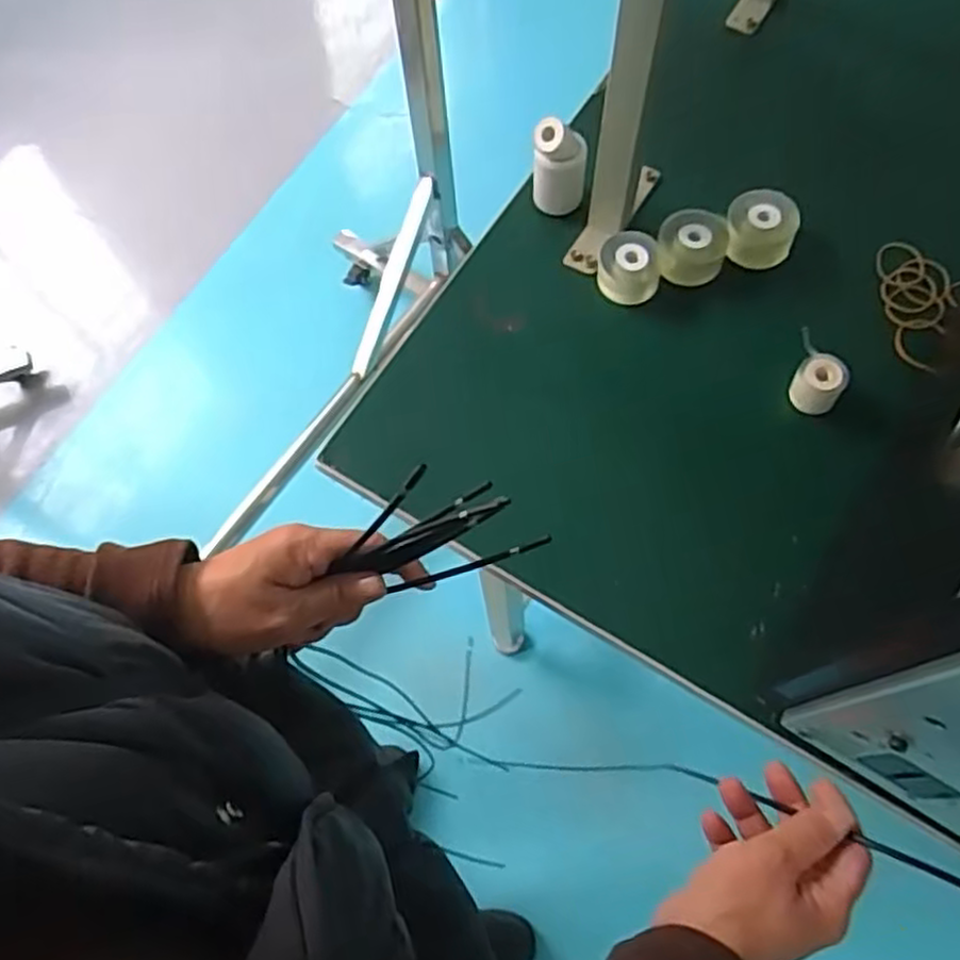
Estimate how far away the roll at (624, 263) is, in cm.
63.6
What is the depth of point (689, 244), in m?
0.626
